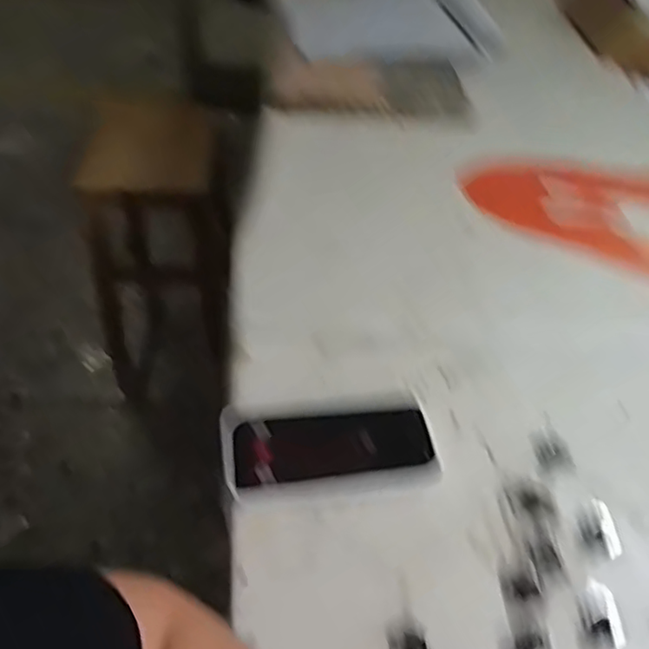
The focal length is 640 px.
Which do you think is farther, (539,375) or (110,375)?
(110,375)

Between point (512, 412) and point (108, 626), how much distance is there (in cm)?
36.1

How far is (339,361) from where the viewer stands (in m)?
0.573

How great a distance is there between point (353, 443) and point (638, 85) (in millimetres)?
883

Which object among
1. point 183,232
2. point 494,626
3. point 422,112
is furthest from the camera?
point 183,232

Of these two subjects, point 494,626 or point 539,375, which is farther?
point 539,375

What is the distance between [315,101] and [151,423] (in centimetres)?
78.6

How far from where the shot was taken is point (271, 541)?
45.5 centimetres

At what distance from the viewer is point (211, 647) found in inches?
13.59

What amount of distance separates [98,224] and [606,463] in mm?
1115

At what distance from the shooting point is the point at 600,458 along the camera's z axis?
52.5 centimetres

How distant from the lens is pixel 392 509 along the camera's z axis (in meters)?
0.475

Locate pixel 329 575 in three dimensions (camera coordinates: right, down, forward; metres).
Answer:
(0.003, 0.176, 0.448)

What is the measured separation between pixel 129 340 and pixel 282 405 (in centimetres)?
104.6

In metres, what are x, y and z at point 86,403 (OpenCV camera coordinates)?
(-0.528, 0.174, 1.417)

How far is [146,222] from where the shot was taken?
132.4 centimetres

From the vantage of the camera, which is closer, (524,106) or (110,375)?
(524,106)

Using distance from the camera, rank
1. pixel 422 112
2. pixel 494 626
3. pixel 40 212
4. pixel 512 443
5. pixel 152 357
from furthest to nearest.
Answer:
pixel 40 212
pixel 152 357
pixel 422 112
pixel 512 443
pixel 494 626

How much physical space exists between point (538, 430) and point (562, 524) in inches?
3.27

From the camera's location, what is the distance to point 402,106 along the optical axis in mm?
929

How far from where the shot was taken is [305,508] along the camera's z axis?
1.545 ft

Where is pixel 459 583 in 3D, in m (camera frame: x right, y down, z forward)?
(0.094, 0.181, 0.446)

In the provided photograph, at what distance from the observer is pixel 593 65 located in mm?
1098
